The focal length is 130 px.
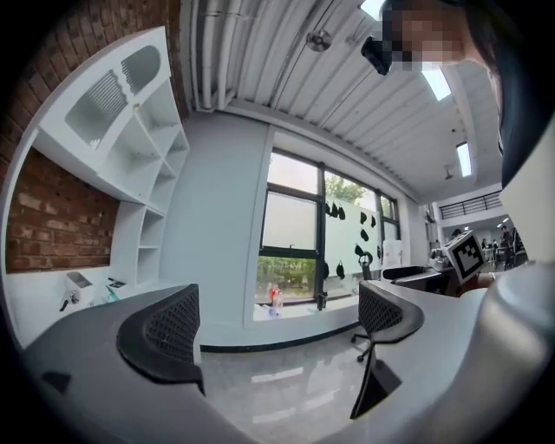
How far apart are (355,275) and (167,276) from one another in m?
2.63

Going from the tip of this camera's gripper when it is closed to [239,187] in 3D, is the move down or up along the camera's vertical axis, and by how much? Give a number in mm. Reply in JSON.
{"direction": "up", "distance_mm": 392}

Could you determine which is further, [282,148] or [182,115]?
[282,148]

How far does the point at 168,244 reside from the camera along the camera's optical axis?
918 mm

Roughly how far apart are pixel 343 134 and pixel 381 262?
8.812 ft

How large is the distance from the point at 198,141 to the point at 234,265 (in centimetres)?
137.8

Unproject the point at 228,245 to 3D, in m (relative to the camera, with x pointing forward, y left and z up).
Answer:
(1.136, 0.491, -0.227)

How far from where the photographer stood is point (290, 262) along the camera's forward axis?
1.67 m

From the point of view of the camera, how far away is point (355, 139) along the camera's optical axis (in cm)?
185.5

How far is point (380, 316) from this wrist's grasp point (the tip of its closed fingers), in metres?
0.08

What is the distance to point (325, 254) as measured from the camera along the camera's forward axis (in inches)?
74.01

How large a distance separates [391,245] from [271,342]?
2.20 meters

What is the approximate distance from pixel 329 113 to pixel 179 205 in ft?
7.05

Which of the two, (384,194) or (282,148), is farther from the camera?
(384,194)

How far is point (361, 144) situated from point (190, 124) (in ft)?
8.64

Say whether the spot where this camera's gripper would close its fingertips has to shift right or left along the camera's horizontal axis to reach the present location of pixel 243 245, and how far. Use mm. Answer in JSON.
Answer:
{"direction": "left", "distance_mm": 374}

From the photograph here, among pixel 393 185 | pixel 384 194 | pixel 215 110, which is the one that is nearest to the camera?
pixel 215 110

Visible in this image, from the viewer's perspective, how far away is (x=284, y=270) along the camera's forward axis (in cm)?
162.5

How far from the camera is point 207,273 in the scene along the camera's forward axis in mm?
1015

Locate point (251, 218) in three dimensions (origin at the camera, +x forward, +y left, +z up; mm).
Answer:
(1268, 307, 20)

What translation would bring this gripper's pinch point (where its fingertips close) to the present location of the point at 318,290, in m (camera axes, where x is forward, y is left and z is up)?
(1.565, -0.500, -0.927)

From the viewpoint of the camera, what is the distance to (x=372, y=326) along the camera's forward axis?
0.07 metres

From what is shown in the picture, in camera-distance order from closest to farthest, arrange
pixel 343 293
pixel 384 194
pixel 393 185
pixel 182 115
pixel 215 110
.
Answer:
pixel 182 115
pixel 215 110
pixel 343 293
pixel 393 185
pixel 384 194

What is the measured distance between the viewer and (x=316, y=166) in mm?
2125

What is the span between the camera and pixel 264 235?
1591 millimetres

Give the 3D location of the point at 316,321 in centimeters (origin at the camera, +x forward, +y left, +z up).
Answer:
(133.1, -41.7, -121.2)

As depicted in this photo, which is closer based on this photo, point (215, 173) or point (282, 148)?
point (215, 173)
